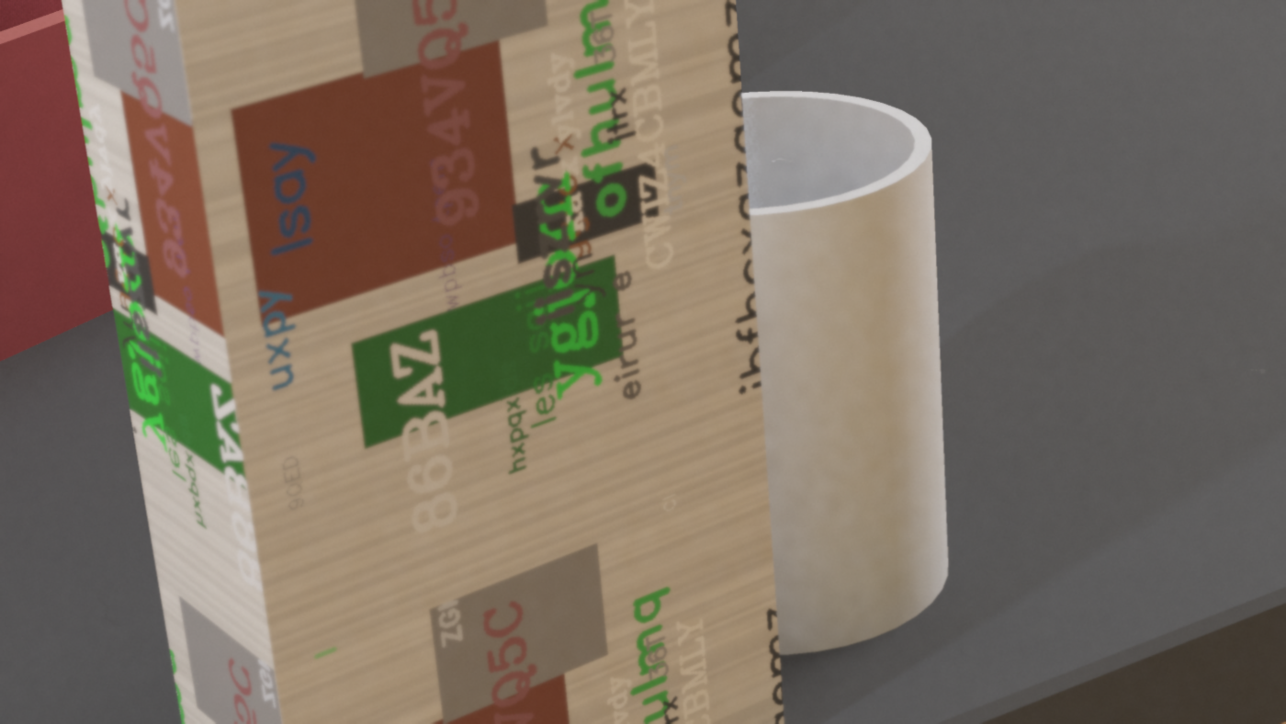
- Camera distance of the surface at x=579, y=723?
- 0.481 m.
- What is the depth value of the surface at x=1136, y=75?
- 0.820 m.
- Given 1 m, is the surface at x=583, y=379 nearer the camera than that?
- Yes.
